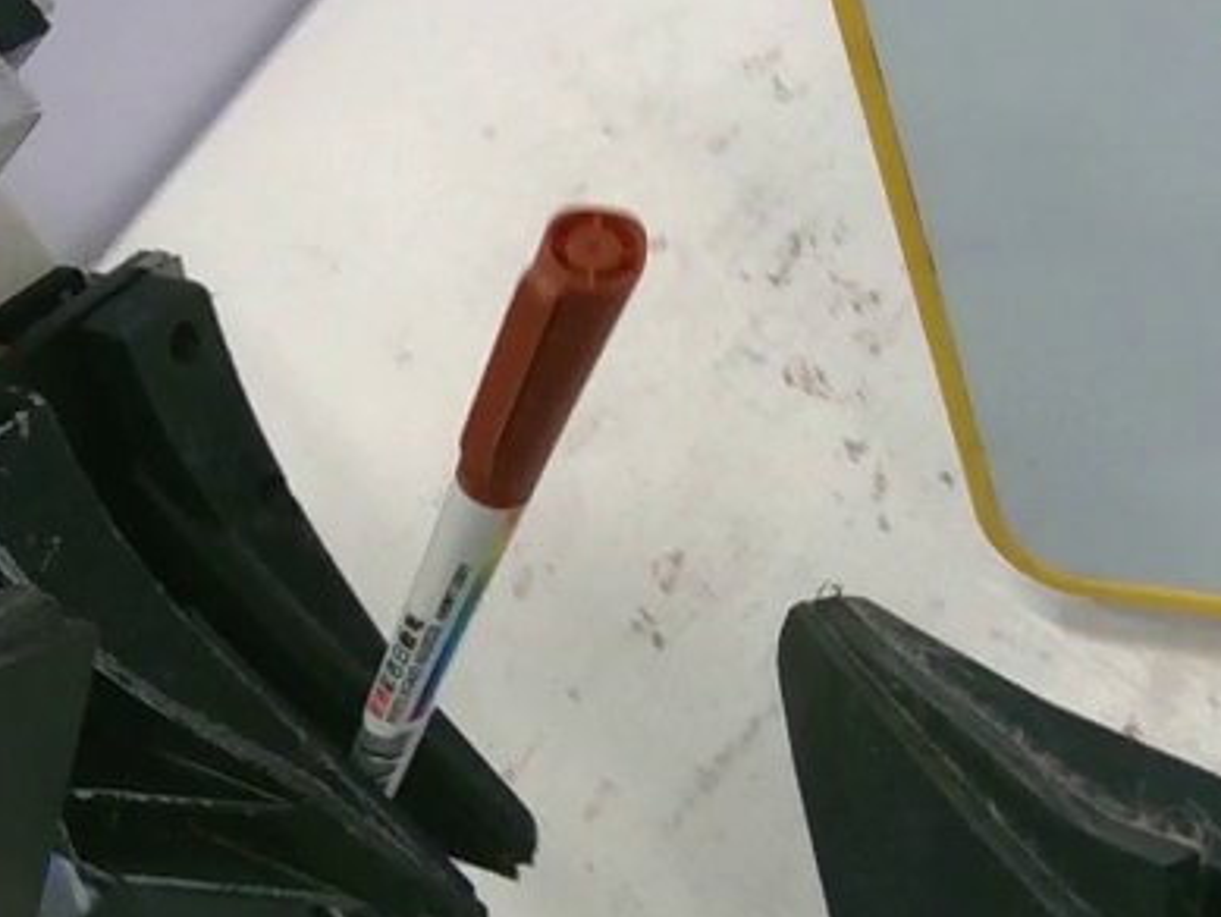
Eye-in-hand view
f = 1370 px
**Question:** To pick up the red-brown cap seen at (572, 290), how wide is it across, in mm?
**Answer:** 11

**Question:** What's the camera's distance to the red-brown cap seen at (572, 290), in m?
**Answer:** 0.146

